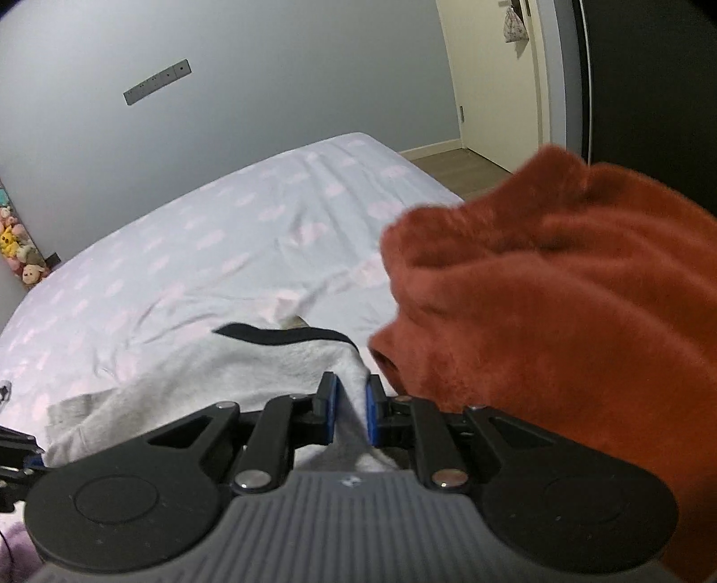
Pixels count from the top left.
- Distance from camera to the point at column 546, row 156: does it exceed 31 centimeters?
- No
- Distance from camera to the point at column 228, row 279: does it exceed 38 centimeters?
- Yes
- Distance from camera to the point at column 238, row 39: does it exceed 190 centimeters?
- No
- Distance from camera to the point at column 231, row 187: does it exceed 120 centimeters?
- No
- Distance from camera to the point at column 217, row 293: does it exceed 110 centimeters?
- No
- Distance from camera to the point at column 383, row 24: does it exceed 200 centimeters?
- No
